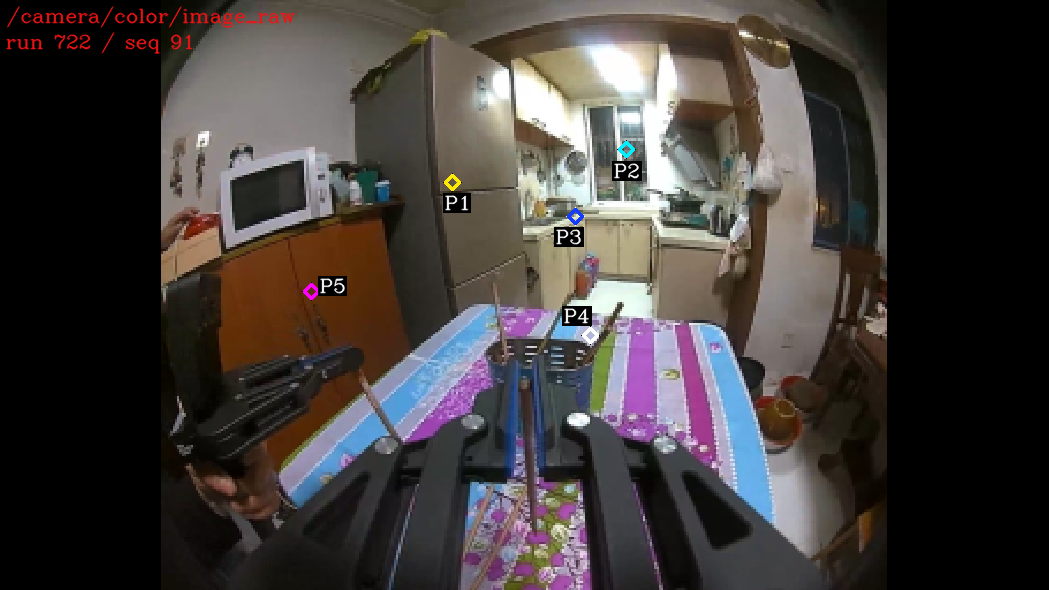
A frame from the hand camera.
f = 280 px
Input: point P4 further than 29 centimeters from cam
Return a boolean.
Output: true
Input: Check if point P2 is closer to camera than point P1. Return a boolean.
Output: false
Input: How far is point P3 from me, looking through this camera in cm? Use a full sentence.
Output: The picture puts point P3 at a depth of 296.2 centimeters.
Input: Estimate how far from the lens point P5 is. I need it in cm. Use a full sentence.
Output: Relative to the camera, point P5 sits at a depth of 71.6 centimeters.
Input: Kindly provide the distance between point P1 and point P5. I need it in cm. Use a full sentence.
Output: The segment joining point P1 and point P5 has a length of 63.3 centimeters.
